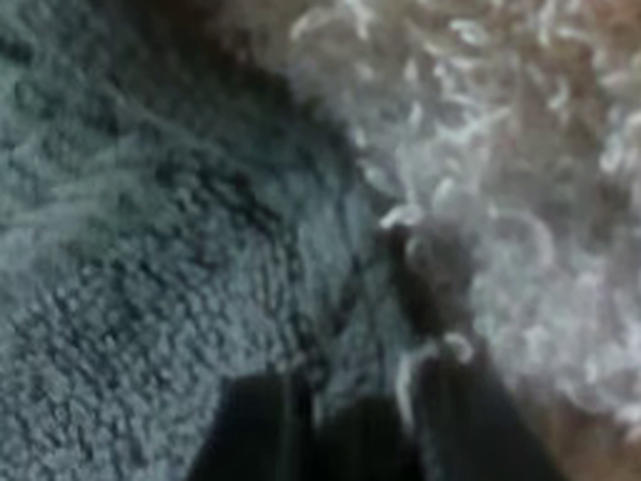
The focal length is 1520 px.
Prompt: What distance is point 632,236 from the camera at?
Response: approximately 117 millimeters

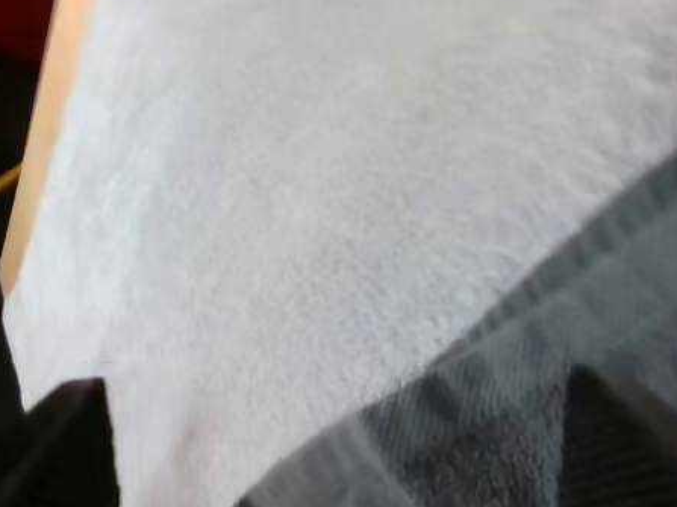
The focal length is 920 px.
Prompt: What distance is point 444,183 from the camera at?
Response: approximately 268 millimeters

